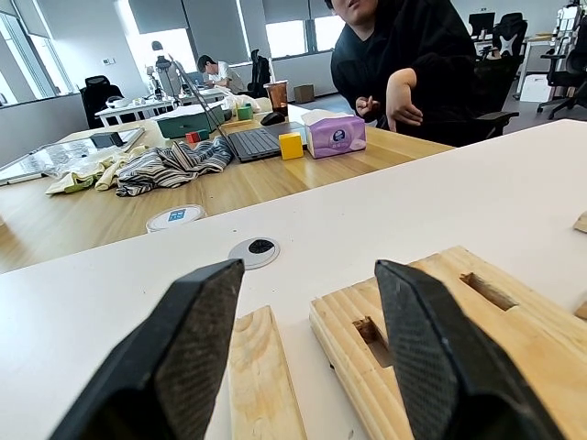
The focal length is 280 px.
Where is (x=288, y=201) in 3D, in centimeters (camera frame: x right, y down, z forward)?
(-2.0, -5.7, 39.6)

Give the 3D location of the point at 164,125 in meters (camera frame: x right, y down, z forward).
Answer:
(-0.478, -0.402, 0.965)

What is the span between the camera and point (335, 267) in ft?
0.880

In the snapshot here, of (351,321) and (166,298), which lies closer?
(166,298)

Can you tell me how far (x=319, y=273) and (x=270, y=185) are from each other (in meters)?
0.283

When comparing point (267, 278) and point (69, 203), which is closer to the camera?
point (267, 278)

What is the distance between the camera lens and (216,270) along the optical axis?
0.264ft

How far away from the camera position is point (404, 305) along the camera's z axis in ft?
0.243

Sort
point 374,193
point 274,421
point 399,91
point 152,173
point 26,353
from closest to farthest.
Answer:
1. point 274,421
2. point 26,353
3. point 374,193
4. point 152,173
5. point 399,91

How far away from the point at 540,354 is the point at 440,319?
0.444 feet

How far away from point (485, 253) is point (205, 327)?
0.876 ft

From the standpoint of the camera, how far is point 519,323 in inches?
6.45

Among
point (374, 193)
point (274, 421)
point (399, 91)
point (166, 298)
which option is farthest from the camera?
point (399, 91)

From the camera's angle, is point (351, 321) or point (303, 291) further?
point (303, 291)

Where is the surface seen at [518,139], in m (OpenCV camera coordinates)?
(0.375, -0.175, 0.481)

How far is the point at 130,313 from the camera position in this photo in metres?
0.250

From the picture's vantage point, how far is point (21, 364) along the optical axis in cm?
21.8

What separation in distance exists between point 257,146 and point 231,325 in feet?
2.196

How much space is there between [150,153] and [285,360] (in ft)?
1.892

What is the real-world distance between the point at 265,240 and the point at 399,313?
25.1 cm

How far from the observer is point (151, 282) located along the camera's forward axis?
282 mm

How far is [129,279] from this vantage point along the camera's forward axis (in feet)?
0.960

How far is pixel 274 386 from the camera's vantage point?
0.159 meters
